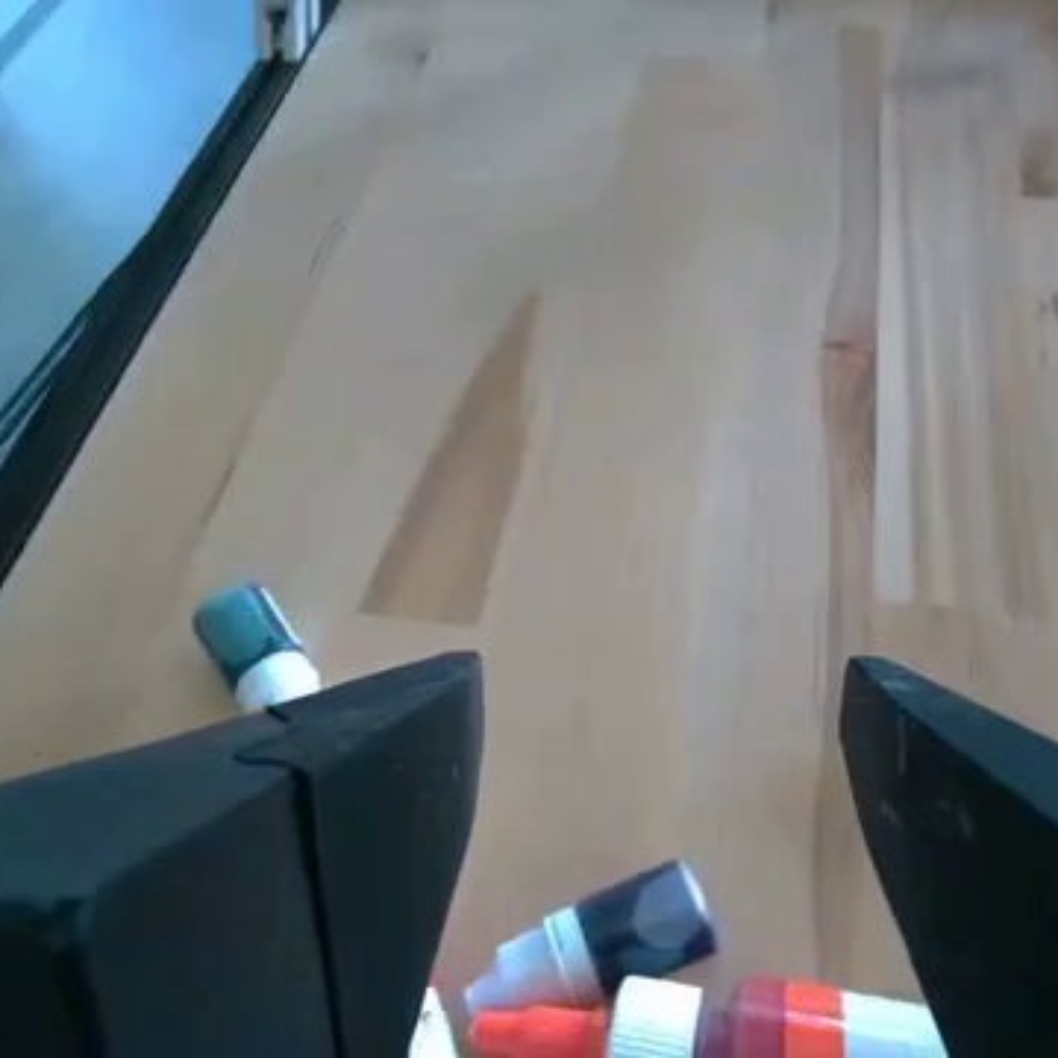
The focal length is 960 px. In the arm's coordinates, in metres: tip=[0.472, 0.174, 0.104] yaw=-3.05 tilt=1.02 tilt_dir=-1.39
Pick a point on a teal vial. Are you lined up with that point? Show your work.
Teal vial: at (251, 645)
Going straight down, the gripper lands at: (707, 910)
Gap right in the image: about -0.099 m
Gap up in the image: about 0.059 m
Image right, in the arm's axes = (cos(yaw), sin(yaw)) = (cos(-3.05), sin(-3.05)) = (-0.996, -0.091)
Image up, in the arm's axes = (-sin(yaw), cos(yaw)) = (0.091, -0.996)
Move = gap right * image right + gap up * image up = -0.099 * (-0.996, -0.091) + 0.059 * (0.091, -0.996) = (0.104, -0.050) m
Target = tip + move = (0.472, 0.174) + (0.104, -0.050) = (0.576, 0.124) m
Distance to move = sqrt(0.104^2 + (-0.050)^2) = 0.115 m
Lined up (within 0.02 m)? 0.115 >= 0.02, so no
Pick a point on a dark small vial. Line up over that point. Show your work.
Dark small vial: at (598, 933)
Going straight down, the gripper lands at: (707, 910)
Gap right in the image: about -0.020 m
Gap up in the image: about -0.003 m
Image right, in the arm's axes = (cos(yaw), sin(yaw)) = (cos(-3.05), sin(-3.05)) = (-0.996, -0.091)
Image up, in the arm's axes = (-sin(yaw), cos(yaw)) = (0.091, -0.996)
Move = gap right * image right + gap up * image up = -0.020 * (-0.996, -0.091) + (-0.003) * (0.091, -0.996) = (0.020, 0.005) m
Target = tip + move = (0.472, 0.174) + (0.020, 0.005) = (0.492, 0.179) m
Distance to move = sqrt(0.020^2 + 0.005^2) = 0.021 m
Lined up already (within 0.02 m)? 0.021 >= 0.02, so no
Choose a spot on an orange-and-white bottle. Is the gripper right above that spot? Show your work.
Orange-and-white bottle: at (730, 1018)
Going straight down, the gripper lands at: (707, 910)
Gap right in the image: about 0.003 m
Gap up in the image: about -0.020 m
Image right, in the arm's axes = (cos(yaw), sin(yaw)) = (cos(-3.05), sin(-3.05)) = (-0.996, -0.091)
Image up, in the arm's axes = (-sin(yaw), cos(yaw)) = (0.091, -0.996)
Move = gap right * image right + gap up * image up = 0.003 * (-0.996, -0.091) + (-0.020) * (0.091, -0.996) = (-0.005, 0.020) m
Target = tip + move = (0.472, 0.174) + (-0.005, 0.020) = (0.467, 0.194) m
Distance to move = sqrt((-0.005)^2 + 0.020^2) = 0.021 m
Lined up (within 0.02 m)? 0.021 >= 0.02, so no
